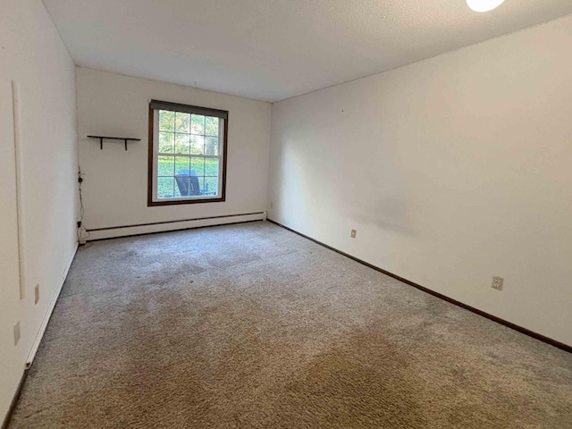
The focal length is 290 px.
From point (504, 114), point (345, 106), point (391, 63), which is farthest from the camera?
point (345, 106)

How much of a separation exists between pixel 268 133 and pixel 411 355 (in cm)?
456

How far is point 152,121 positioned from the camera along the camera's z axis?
4.36m

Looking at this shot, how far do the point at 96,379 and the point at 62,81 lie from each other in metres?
2.78

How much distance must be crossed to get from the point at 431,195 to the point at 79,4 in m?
3.47

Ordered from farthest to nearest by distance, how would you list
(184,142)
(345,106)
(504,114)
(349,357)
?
1. (184,142)
2. (345,106)
3. (504,114)
4. (349,357)

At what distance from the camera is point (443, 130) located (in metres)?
2.87

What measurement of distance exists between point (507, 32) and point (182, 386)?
3.47 m

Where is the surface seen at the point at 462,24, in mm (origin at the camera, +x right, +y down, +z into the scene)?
(1370, -1474, 2256)

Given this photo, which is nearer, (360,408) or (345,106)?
(360,408)

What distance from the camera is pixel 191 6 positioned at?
7.13 feet

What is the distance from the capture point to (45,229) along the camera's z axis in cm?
217

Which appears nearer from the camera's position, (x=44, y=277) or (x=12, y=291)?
(x=12, y=291)

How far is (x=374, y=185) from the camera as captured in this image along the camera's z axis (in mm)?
3602

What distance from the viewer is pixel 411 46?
268cm

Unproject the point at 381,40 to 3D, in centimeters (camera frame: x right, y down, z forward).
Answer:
(85, -155, 259)

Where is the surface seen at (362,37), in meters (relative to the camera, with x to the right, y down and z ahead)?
(0.67, -1.55, 2.54)

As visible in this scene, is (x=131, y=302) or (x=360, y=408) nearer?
(x=360, y=408)

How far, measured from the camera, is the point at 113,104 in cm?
403

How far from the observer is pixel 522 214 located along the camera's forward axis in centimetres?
238

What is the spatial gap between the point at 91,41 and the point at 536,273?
4.57 meters

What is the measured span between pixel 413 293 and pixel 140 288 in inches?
108

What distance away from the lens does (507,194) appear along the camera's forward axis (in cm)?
246
